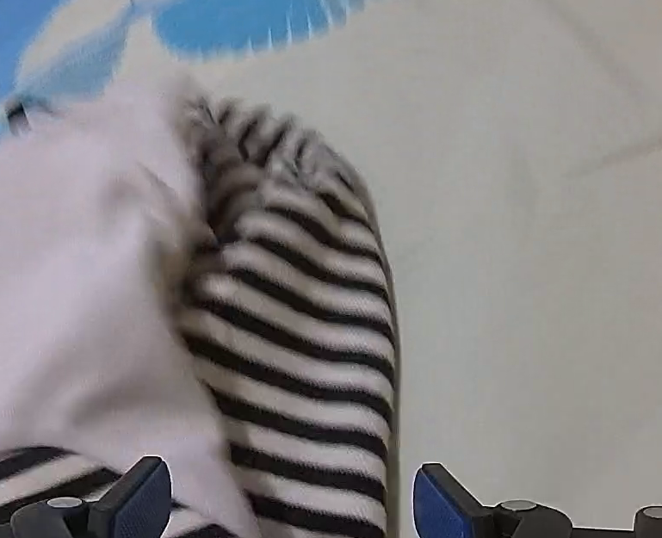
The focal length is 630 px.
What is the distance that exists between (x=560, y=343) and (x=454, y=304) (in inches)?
1.80

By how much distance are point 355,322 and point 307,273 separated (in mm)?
28

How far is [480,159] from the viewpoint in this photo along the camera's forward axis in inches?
11.31

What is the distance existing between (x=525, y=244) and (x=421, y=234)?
0.046 meters

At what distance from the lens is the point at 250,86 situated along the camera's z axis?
383 mm

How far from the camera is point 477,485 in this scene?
211 millimetres

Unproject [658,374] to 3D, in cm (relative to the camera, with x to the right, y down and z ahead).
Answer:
(11.7, 3.5, 20.8)

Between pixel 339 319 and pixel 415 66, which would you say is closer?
pixel 339 319

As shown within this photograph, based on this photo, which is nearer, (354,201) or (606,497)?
(606,497)

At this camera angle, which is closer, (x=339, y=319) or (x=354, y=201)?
(x=339, y=319)

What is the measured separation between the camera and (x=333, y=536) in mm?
200

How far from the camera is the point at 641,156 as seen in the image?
10.13 inches

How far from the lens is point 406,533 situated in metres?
0.210

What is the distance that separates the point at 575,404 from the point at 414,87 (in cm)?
18.9

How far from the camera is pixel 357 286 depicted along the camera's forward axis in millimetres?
261

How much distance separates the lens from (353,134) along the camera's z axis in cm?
32.7

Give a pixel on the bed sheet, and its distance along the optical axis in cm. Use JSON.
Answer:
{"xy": [644, 133], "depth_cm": 26.3}

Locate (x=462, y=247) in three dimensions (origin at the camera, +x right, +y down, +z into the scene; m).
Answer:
(0.055, -0.009, 0.266)

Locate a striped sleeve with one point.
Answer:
[308, 349]
